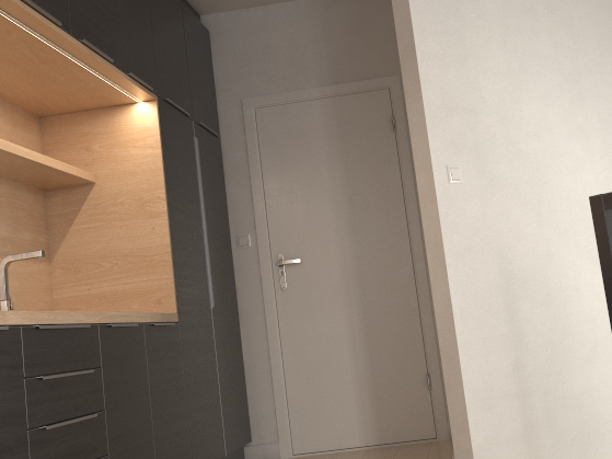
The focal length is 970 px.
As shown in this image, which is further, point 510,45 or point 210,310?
point 210,310

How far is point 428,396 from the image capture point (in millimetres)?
5569

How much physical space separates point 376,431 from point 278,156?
1698 mm

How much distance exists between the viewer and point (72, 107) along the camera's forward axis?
468 centimetres

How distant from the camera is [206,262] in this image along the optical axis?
5221 millimetres

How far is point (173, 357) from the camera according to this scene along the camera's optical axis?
4459mm

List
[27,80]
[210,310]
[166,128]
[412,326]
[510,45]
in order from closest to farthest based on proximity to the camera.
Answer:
1. [27,80]
2. [510,45]
3. [166,128]
4. [210,310]
5. [412,326]

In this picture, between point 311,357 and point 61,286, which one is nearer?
point 61,286

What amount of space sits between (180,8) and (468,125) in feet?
6.39

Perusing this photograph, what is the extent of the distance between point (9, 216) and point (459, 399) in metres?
2.10

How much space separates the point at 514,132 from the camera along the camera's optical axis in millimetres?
4418

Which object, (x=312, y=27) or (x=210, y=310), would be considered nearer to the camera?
(x=210, y=310)

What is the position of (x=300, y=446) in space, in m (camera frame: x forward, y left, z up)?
(5.67, 0.03, -1.24)

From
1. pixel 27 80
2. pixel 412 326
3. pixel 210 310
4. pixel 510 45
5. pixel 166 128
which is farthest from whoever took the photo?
pixel 412 326

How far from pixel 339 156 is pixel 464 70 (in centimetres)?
159

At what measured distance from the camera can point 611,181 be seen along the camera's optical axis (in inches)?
188

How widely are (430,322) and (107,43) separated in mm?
2526

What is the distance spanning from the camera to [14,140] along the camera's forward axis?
449 cm

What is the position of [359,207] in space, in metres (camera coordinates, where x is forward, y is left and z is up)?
(5.73, -0.32, 0.13)

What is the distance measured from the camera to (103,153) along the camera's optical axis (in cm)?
472

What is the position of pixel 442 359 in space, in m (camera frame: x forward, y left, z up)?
(4.07, -0.57, -0.54)

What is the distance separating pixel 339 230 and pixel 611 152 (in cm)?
167

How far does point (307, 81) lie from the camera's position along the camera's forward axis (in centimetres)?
585
